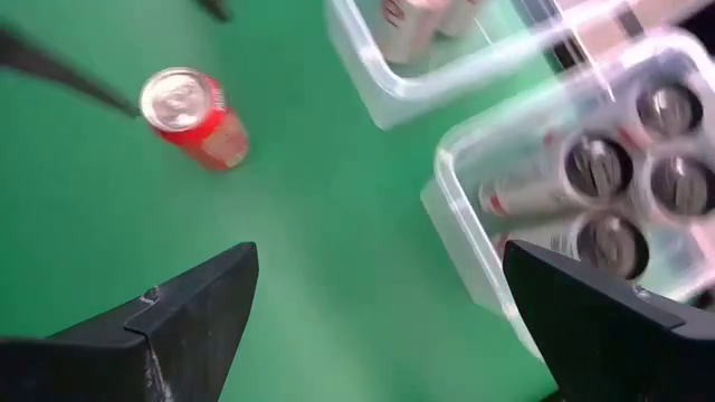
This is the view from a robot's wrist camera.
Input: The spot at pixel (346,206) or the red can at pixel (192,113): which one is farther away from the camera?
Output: Farther: the spot at pixel (346,206)
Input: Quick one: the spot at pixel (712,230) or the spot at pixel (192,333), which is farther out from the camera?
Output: The farther one is the spot at pixel (712,230).
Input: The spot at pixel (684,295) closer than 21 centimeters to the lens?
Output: No.
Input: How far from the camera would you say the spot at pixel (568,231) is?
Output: Maybe 27.2 centimeters.
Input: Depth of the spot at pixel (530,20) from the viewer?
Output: 46.3 centimeters, roughly.
